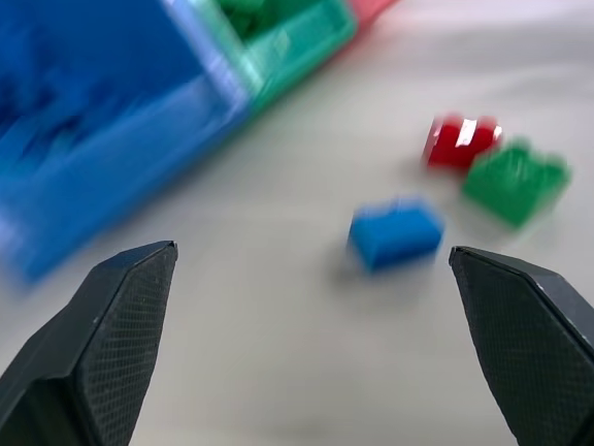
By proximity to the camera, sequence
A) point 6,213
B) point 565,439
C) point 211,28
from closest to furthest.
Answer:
point 565,439, point 6,213, point 211,28

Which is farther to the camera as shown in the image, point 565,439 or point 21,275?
point 21,275

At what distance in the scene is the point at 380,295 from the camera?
0.16 meters

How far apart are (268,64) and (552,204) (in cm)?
16.1

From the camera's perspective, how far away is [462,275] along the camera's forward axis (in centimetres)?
9.9

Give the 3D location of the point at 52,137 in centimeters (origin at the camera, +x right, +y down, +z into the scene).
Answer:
(-12.2, -4.3, 19.9)

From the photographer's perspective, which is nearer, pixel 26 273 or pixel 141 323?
pixel 141 323

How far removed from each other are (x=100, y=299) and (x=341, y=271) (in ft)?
0.39

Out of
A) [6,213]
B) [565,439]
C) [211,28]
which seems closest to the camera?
[565,439]

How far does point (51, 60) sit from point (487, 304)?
25.1 centimetres

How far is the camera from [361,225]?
17.0 centimetres

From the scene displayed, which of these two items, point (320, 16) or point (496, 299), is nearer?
point (496, 299)

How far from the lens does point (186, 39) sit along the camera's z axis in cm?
19.1

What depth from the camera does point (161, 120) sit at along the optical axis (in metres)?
0.17

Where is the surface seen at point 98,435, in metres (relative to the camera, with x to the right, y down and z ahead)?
(-0.030, 0.032, 0.060)

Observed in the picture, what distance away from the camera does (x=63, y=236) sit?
0.461 ft

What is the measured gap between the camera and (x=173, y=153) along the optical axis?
170 millimetres

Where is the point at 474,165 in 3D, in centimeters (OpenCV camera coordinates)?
(8.6, -2.8, 20.0)

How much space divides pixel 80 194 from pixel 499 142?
19.9cm

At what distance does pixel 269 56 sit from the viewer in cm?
22.2

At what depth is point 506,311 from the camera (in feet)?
0.26

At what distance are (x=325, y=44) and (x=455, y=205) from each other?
0.13 metres

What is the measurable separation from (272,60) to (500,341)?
18.9 cm
